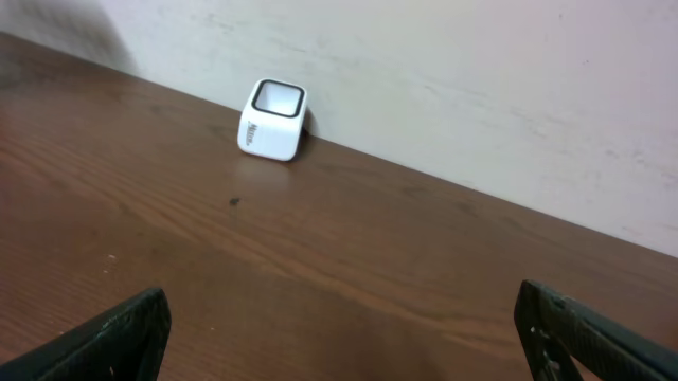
closer to viewer pixel <293, 258> vs pixel <430, 184> - pixel <293, 258>
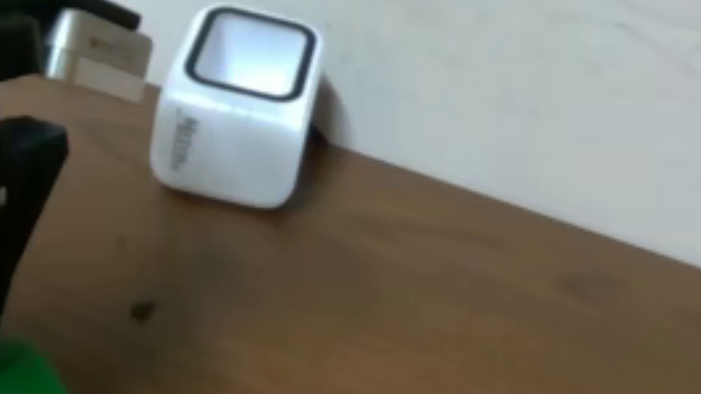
closer to viewer pixel <429, 122> vs pixel <9, 35> - pixel <9, 35>
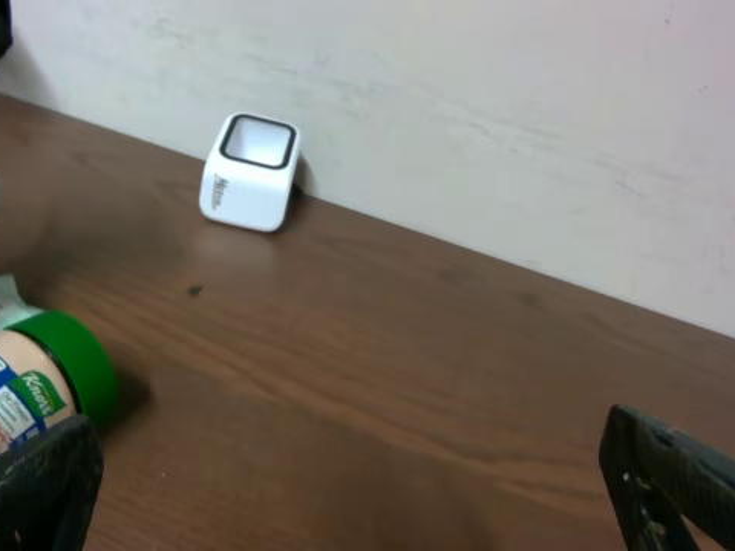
closer to viewer pixel <300, 524> vs pixel <25, 391> - pixel <25, 391>
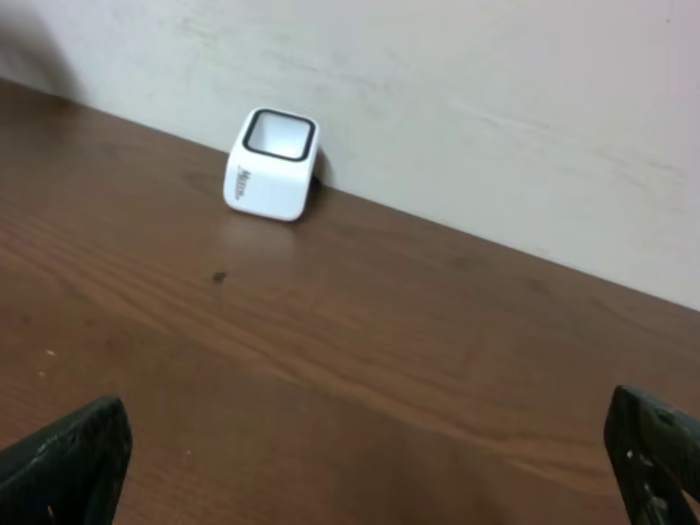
closer to viewer pixel <579, 48> vs pixel <51, 270> - pixel <51, 270>
